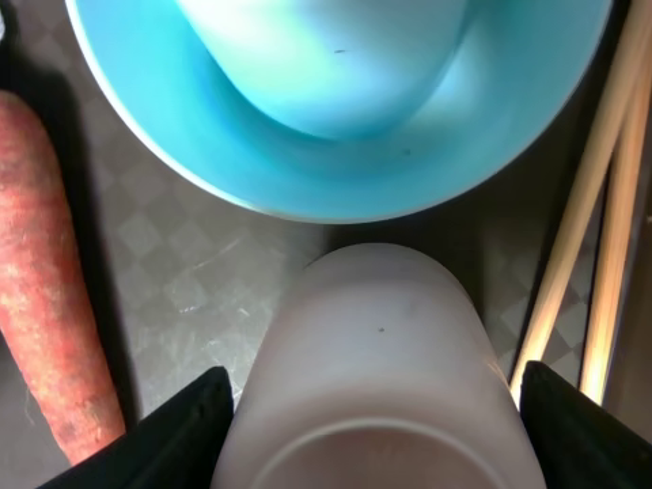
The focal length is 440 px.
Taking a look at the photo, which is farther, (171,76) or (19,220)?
(19,220)

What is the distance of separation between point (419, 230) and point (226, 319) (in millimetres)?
72

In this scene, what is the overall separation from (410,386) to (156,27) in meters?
0.101

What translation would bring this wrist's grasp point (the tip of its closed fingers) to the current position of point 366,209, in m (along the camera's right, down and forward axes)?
(0.001, -0.042, 0.004)

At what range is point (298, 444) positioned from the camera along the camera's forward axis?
6.6 cm

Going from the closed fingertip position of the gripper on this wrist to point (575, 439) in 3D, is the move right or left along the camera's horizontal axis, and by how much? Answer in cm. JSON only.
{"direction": "right", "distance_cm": 3.2}

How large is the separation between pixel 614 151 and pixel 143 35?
137 mm

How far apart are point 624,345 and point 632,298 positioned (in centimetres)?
1.6

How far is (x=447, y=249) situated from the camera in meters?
0.144

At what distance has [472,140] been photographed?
108 mm

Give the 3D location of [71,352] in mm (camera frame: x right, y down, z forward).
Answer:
(-78, 33, 142)

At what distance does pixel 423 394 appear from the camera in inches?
2.68

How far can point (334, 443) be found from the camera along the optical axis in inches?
2.58

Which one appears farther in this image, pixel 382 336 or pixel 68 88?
pixel 68 88

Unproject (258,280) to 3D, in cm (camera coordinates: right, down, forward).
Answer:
(-2.2, 1.2, 15.1)

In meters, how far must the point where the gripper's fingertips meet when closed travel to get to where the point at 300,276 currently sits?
0.060

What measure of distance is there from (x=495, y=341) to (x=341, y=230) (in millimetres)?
64

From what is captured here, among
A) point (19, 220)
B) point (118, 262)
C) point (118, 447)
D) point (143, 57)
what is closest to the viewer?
point (118, 447)

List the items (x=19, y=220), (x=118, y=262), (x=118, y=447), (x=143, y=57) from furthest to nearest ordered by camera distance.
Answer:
(x=118, y=262), (x=19, y=220), (x=143, y=57), (x=118, y=447)

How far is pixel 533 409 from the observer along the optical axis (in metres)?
0.083

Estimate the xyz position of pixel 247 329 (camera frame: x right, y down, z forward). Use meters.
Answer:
(-0.026, 0.029, 0.153)

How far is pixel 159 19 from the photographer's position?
0.110 meters

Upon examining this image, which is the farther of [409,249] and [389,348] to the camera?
[409,249]

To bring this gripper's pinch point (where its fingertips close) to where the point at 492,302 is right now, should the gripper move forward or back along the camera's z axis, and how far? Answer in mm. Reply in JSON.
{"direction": "forward", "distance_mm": 49}

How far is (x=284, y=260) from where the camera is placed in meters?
0.150

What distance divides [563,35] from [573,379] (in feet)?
0.363

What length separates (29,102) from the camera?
0.500 ft
